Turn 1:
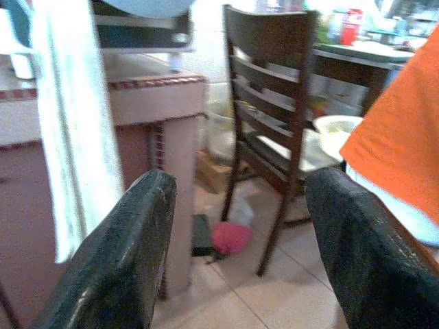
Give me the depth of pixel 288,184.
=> approximately 32.1 in
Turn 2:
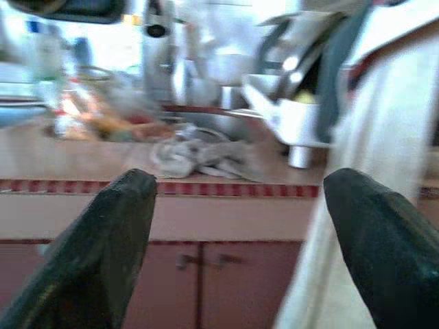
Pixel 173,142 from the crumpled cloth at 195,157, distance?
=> approximately 2.0 in
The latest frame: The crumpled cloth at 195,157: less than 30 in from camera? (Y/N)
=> Y
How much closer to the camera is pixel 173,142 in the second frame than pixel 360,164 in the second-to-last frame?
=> 4.3 in
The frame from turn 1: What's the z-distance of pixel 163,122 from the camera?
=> approximately 23.0 in
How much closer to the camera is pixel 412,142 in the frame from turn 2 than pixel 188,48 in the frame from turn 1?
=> 11.3 in
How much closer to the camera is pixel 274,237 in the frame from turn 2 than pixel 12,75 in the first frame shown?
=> 4.0 in
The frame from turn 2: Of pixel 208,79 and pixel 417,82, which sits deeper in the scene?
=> pixel 208,79
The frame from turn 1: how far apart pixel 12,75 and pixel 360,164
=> approximately 24.3 in
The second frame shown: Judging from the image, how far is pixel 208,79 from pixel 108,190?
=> approximately 30.0 in
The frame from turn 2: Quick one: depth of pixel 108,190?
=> approximately 3.0 in
